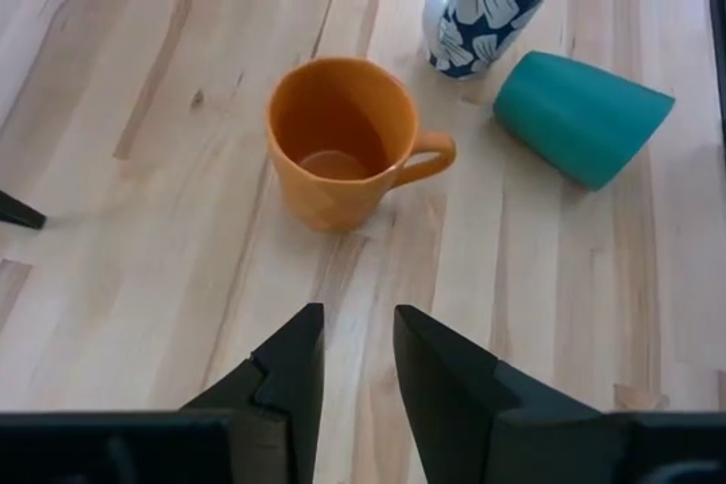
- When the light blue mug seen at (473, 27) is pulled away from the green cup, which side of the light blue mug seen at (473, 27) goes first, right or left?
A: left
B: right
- A
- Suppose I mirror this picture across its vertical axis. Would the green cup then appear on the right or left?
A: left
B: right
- A
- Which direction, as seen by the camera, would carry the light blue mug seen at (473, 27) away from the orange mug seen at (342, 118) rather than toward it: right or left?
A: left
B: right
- B
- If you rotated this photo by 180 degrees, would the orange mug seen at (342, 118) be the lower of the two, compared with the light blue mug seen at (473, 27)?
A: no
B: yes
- A
